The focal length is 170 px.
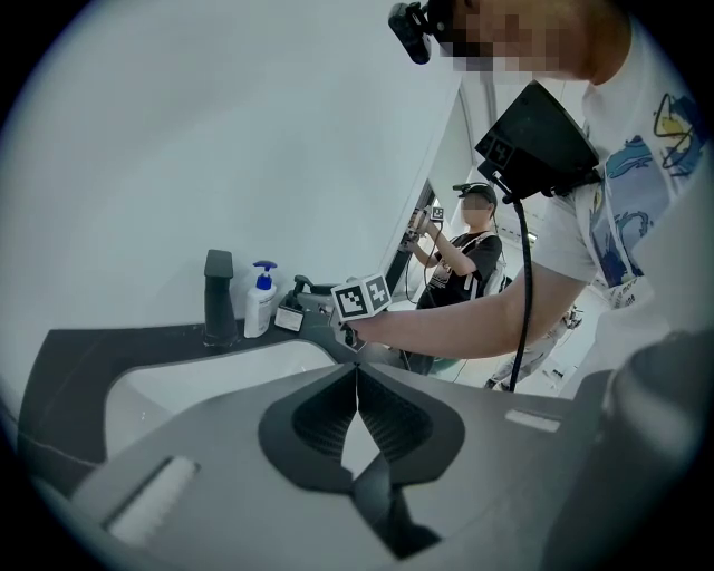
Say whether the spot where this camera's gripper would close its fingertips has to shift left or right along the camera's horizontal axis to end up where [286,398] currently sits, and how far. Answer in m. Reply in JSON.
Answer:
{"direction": "left", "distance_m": 0.040}

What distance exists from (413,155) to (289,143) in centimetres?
49.3

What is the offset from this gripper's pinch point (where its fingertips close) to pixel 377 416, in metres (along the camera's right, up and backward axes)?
(0.003, -0.024, 0.027)

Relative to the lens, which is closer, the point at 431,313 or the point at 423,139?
the point at 431,313

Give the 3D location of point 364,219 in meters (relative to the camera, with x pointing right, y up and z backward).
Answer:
(0.021, 0.215, -0.533)

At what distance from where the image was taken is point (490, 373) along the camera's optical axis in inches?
74.57

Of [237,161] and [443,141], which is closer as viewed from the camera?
[237,161]

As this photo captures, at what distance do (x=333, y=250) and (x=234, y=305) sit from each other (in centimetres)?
30.6

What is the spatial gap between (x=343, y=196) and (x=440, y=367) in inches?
73.67

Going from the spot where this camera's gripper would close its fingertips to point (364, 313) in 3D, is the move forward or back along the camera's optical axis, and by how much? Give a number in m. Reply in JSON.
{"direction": "forward", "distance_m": 0.171}

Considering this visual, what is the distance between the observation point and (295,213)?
1.178 ft

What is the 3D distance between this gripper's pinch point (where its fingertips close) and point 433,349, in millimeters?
198

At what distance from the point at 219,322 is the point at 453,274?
0.912 m

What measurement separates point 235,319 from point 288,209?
0.969 feet

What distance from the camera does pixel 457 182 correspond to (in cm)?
150.1

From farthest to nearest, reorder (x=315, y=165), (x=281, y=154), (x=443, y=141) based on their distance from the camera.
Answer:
(x=443, y=141), (x=315, y=165), (x=281, y=154)

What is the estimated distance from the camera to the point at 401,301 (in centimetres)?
207.5

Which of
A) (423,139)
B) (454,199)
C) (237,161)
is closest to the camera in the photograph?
(237,161)

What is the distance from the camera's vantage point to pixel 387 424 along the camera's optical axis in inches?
2.93

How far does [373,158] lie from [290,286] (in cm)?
44.3

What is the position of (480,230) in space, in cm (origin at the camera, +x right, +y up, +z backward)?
(66.0, 29.3, -77.0)

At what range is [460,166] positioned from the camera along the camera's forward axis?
4.496 ft

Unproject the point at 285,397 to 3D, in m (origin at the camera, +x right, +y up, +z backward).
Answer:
(-0.033, -0.052, -0.064)

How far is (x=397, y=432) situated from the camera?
67 millimetres

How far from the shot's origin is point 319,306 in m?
0.344

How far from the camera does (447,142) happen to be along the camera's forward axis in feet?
3.340

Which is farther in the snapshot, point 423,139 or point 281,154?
point 423,139
